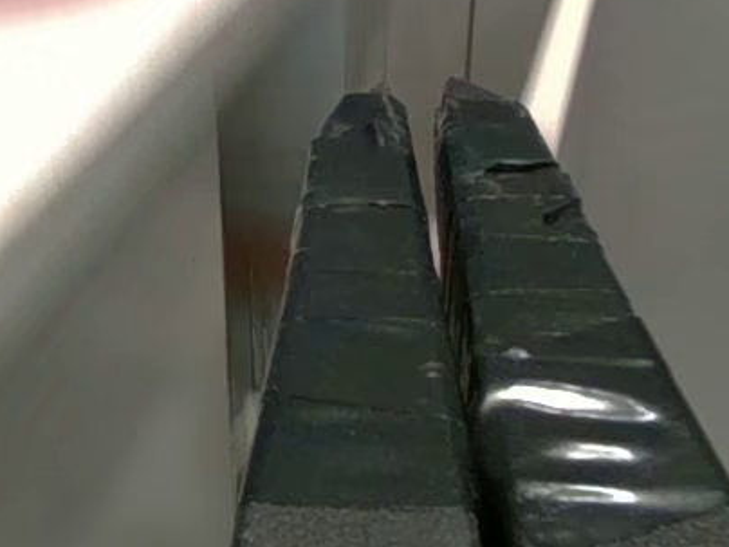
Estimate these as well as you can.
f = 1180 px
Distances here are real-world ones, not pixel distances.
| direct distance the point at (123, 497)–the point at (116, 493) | 1.1 centimetres. |
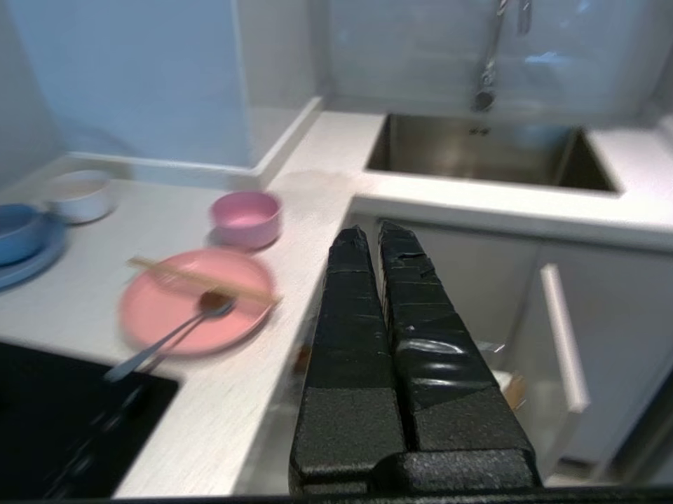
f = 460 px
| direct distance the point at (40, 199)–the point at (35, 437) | 51.6 centimetres. |
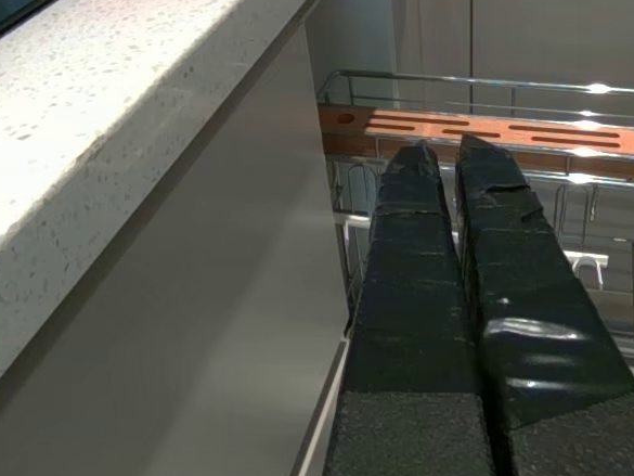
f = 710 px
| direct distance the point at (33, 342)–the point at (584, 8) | 73.1 centimetres. |
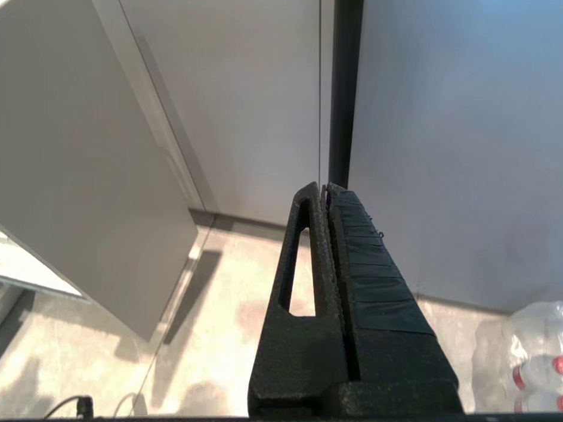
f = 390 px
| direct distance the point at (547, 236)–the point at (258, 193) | 57.8 centimetres. |
